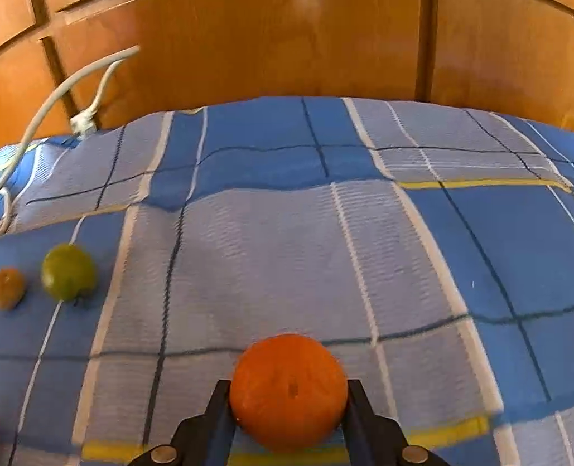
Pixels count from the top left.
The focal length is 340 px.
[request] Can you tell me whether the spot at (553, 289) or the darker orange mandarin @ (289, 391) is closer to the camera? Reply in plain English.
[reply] I'd say the darker orange mandarin @ (289, 391).
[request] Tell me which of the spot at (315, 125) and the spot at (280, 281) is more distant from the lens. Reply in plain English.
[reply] Looks like the spot at (315, 125).
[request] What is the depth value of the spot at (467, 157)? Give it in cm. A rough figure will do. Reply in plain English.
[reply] 24 cm.
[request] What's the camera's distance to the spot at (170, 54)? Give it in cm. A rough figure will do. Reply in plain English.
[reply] Roughly 30 cm.
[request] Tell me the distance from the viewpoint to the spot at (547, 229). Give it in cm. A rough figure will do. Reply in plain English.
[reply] I'd estimate 18 cm.
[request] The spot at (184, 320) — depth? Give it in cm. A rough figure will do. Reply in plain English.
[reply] Around 15 cm.
